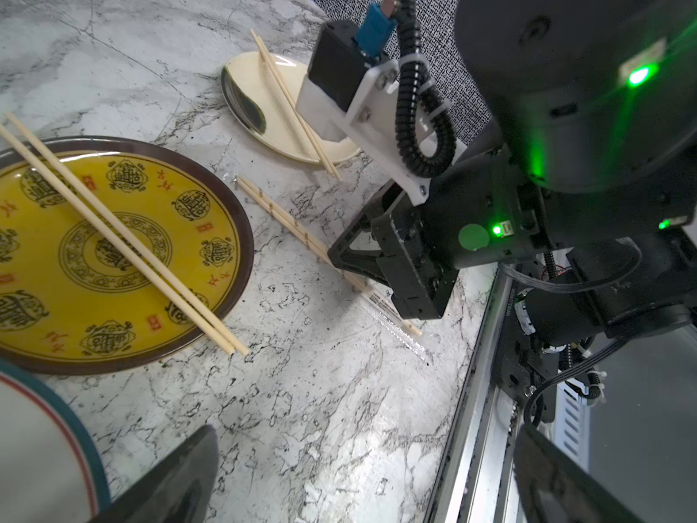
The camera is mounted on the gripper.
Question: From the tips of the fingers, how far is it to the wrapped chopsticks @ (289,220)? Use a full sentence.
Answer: The wrapped chopsticks @ (289,220) is located 18.8 cm from the end effector's fingertips.

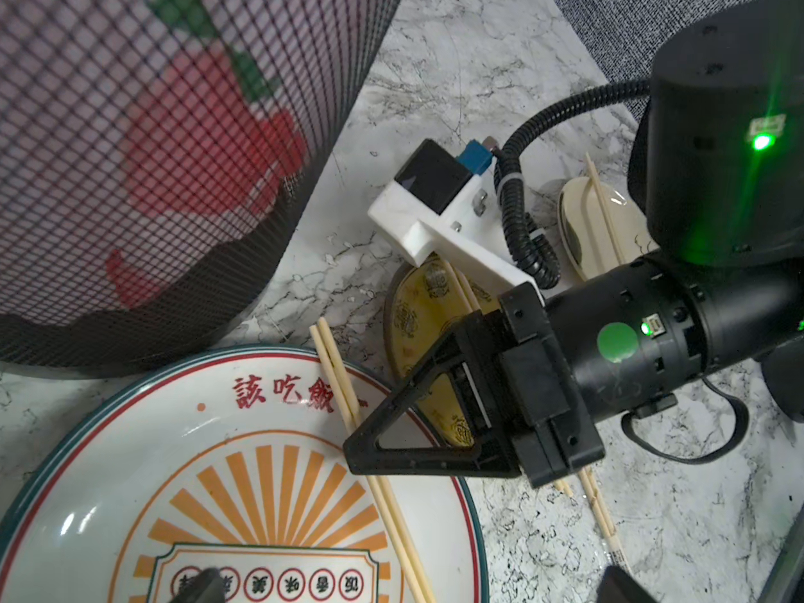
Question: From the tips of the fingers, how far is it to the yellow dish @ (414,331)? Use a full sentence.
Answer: The yellow dish @ (414,331) is located 18.7 cm from the end effector's fingertips.

